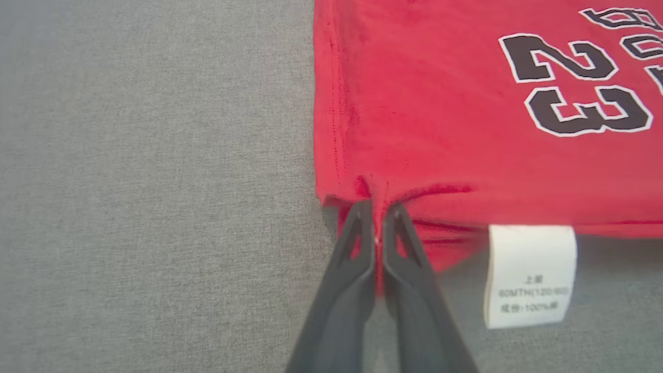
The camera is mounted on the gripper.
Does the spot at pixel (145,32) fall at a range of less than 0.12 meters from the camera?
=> no
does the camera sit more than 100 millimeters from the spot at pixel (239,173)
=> yes
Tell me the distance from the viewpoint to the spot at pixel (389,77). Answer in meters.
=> about 0.233 meters
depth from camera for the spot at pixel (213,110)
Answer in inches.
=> about 9.7 inches
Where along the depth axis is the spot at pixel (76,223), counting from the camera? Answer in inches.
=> about 8.6 inches
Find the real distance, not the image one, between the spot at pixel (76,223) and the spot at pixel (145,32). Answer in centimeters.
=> about 15.8 centimeters
